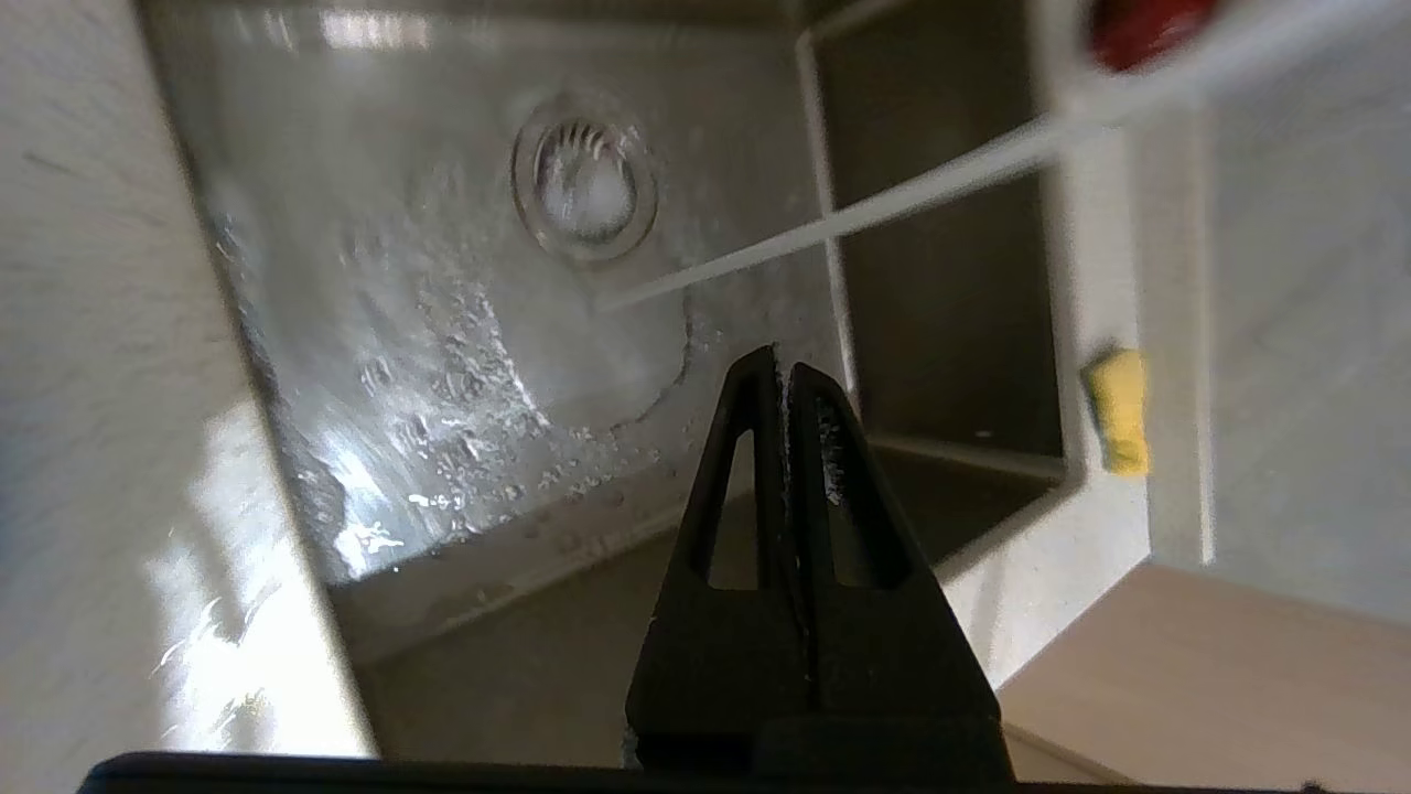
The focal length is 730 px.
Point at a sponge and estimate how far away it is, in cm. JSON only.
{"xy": [1119, 371], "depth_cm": 55.0}
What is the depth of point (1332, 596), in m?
0.550
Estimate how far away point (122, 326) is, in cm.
20.5
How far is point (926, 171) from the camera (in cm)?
59.8
